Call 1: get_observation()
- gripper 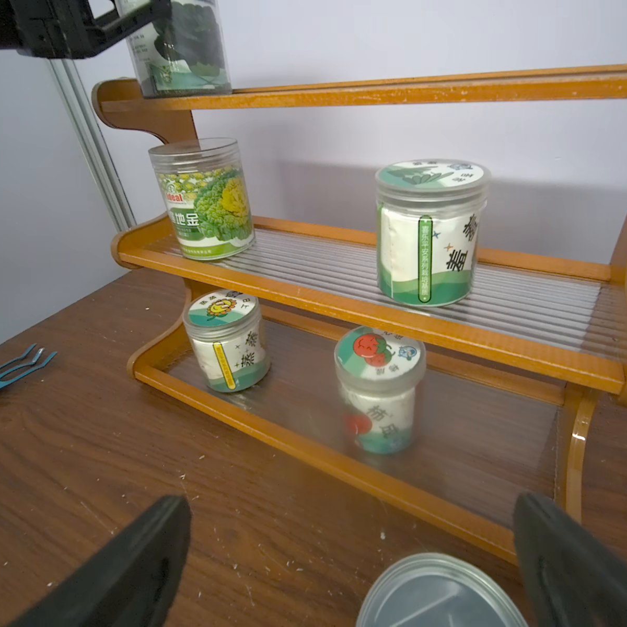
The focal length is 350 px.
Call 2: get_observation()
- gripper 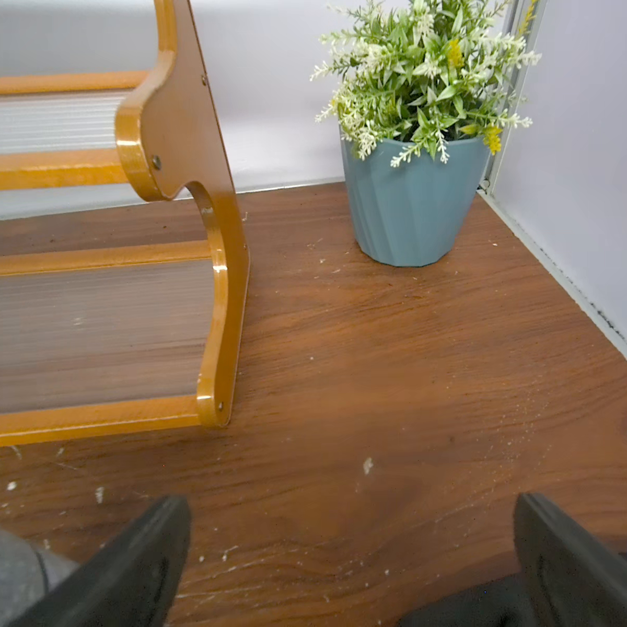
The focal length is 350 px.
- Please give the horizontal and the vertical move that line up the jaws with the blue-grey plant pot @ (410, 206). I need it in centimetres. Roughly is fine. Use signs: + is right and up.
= [+6, +3]
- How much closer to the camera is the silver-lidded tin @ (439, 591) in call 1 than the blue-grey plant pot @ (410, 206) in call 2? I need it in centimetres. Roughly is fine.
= 14
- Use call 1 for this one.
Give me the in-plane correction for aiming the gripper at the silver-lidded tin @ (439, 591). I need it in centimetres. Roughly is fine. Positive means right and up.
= [+5, -9]
